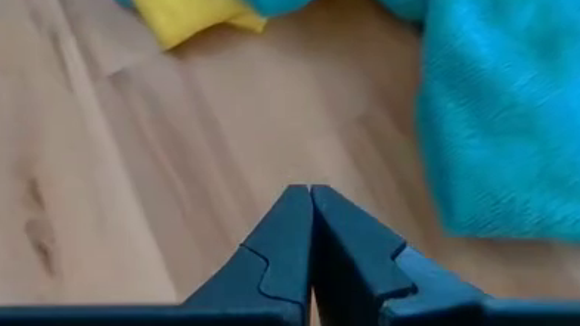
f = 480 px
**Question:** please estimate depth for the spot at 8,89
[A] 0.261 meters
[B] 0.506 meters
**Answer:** A

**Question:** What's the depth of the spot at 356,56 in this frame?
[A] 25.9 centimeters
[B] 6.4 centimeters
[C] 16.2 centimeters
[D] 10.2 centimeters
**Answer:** A

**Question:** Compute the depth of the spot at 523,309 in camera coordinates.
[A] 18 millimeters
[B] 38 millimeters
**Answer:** B

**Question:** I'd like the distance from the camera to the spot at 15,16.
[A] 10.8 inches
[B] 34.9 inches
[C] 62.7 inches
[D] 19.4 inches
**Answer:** A

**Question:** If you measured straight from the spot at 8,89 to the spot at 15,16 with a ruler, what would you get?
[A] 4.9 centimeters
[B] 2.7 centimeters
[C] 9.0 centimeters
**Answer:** A

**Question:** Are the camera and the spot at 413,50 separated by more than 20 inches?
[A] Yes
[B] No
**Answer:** B

